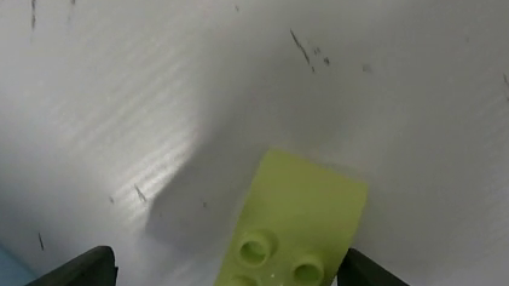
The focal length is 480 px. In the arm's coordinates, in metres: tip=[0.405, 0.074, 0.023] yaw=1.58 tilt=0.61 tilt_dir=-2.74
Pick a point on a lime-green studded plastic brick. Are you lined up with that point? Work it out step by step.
Lime-green studded plastic brick: at (298, 223)
Where the gripper would land if it went straight down: (224, 259)
Error right in the picture: about 0.023 m
Error up in the picture: about 0.017 m
Picture right, in the arm's axes = (cos(yaw), sin(yaw)) = (cos(1.58), sin(1.58)) = (-0.009, 1.000)
Picture up, in the arm's axes = (-sin(yaw), cos(yaw)) = (-1.000, -0.009)
Move = error right * picture right + error up * picture up = 0.023 * (-0.009, 1.000) + 0.017 * (-1.000, -0.009) = (-0.017, 0.023) m
Target = tip + move = (0.405, 0.074) + (-0.017, 0.023) = (0.388, 0.097) m
Distance to move = sqrt((-0.017)^2 + 0.023^2) = 0.029 m
Lined up (within 0.02 m)? 0.029 >= 0.02, so no
